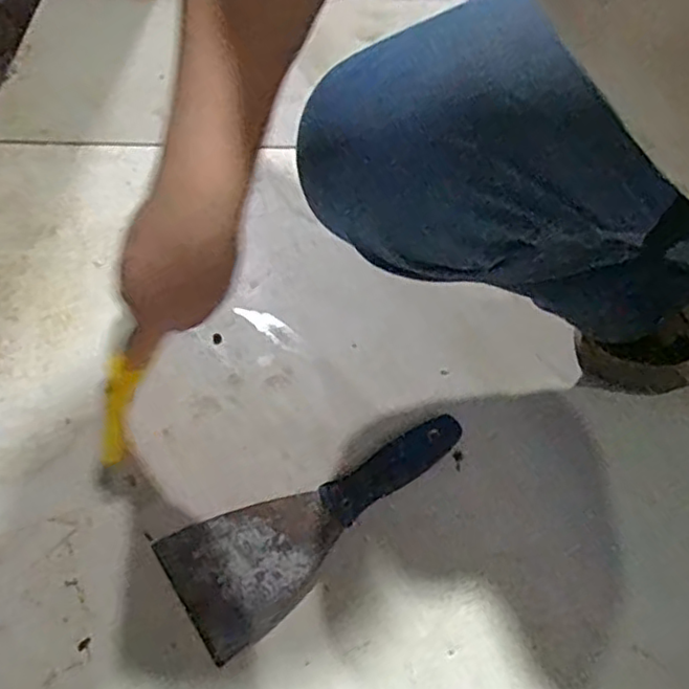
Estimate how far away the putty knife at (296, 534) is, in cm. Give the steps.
Edges: (171, 585), (461, 430)
Actual span parallel to the image plane ≈ 23.9 cm
Apparent span = √((461 - 171)² + (585 - 430)²) = 329 px
Focal length ≈ 700 px
Distance from the camera = focal length × actual span / apparent span = 700 × 23.9 / 329 = 50.9 cm
